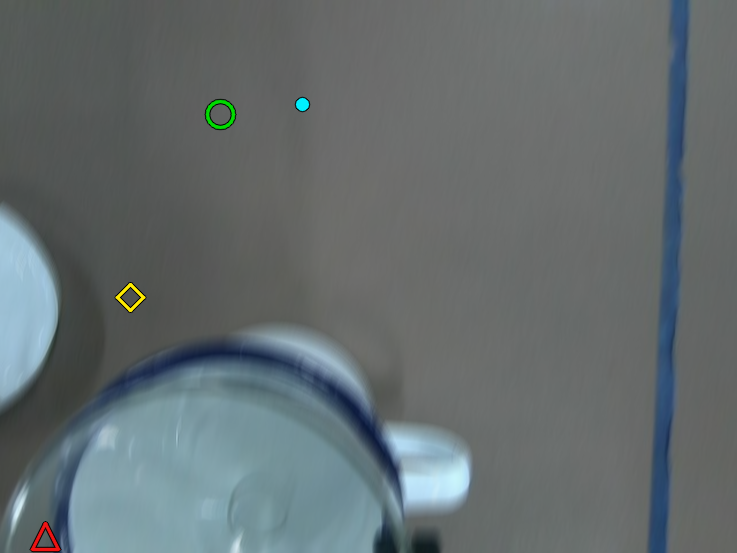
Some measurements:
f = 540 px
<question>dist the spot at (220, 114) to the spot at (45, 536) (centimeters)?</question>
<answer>approx. 18.8 centimetres</answer>
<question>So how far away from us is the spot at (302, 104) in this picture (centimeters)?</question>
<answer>approx. 26.0 centimetres</answer>
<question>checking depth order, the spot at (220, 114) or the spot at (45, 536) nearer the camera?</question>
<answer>the spot at (45, 536)</answer>
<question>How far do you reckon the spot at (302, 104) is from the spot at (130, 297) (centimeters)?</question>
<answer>approx. 12.6 centimetres</answer>
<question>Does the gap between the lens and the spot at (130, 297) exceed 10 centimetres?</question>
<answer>yep</answer>
